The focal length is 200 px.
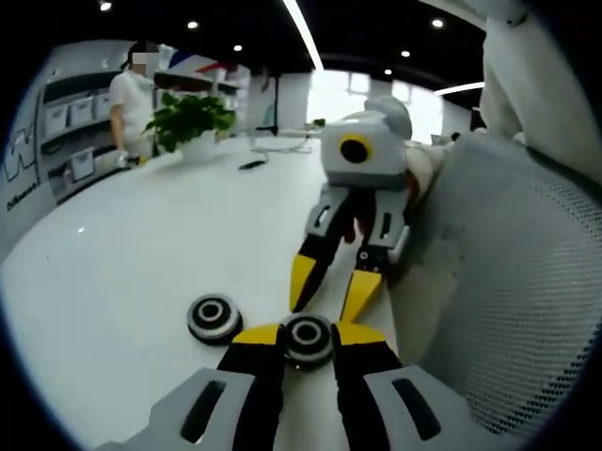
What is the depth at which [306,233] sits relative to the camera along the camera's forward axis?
0.179 meters

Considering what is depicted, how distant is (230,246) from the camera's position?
0.233 meters

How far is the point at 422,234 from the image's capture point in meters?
0.204

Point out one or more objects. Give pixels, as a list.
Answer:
- person (137, 93)
- mesh chair (527, 281)

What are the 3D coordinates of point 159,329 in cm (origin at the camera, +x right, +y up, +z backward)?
(-12.4, -8.4, -12.1)

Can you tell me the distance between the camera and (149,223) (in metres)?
0.265

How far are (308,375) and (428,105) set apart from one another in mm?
5998

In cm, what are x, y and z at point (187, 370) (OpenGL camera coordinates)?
(-8.4, -10.0, -9.8)

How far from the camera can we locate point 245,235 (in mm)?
256

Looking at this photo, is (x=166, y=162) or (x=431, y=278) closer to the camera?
(x=431, y=278)

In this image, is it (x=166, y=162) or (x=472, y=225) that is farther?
(x=166, y=162)

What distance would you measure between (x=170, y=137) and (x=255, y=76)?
5144 mm

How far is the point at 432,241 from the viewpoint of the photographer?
0.609 ft

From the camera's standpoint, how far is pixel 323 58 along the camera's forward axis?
3.494m

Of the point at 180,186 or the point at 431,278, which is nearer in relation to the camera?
the point at 431,278

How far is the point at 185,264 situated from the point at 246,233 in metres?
0.093

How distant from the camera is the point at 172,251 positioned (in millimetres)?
212

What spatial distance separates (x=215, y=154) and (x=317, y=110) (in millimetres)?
4580
